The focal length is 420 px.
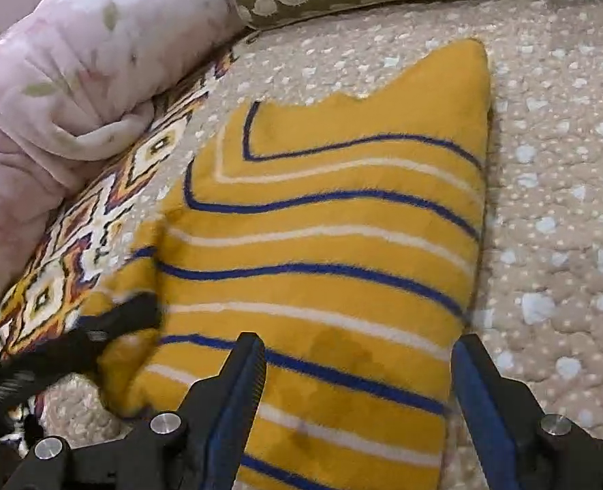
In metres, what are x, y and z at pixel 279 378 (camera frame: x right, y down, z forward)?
(-0.010, 0.055, 0.167)

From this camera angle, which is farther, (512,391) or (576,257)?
(576,257)

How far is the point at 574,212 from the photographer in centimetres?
20.0

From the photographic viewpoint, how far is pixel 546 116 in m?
0.25

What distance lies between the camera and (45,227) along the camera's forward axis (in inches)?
20.13

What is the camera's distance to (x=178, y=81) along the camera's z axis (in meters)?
0.60

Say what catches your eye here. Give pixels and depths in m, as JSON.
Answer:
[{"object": "small yellow sweater", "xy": [336, 240], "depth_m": 0.192}, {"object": "pink flowered quilt", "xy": [56, 90], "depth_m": 0.425}]

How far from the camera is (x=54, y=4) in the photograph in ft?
1.41

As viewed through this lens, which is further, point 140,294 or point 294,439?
point 140,294

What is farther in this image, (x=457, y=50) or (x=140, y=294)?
(x=457, y=50)

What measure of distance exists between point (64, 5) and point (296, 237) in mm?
499

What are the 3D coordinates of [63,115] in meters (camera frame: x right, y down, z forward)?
(-0.298, -0.153, 0.439)

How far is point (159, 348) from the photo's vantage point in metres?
0.21

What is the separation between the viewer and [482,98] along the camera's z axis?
0.24 meters

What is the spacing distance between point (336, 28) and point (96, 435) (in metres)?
0.51

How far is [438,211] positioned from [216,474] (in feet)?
0.50

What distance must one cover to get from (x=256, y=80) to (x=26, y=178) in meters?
0.32

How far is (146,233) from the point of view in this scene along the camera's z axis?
0.25 m
